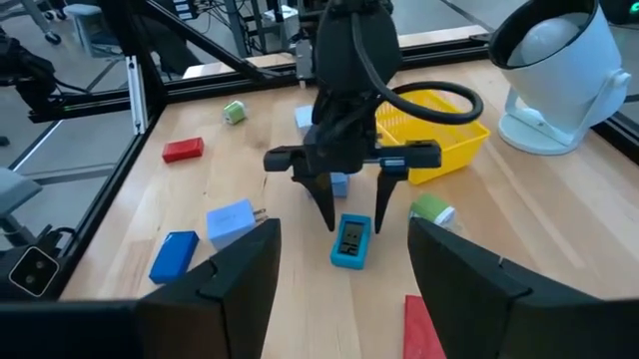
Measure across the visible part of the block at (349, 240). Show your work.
True size ≈ 3.7 cm
Opposite edges: (335, 238), (368, 244)
Apparent size = √((368 - 335)² + (244 - 238)²) = 34 px
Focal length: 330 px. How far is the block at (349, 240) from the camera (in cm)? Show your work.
Distance = focal length · true size / apparent size = 330 · 3.7 / 34 = 35.9 cm
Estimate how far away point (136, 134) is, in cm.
60.6
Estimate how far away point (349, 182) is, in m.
0.444
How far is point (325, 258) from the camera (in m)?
0.360
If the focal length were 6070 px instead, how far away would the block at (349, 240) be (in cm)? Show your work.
Distance = focal length · true size / apparent size = 6070 · 3.7 / 34 = 660.6 cm
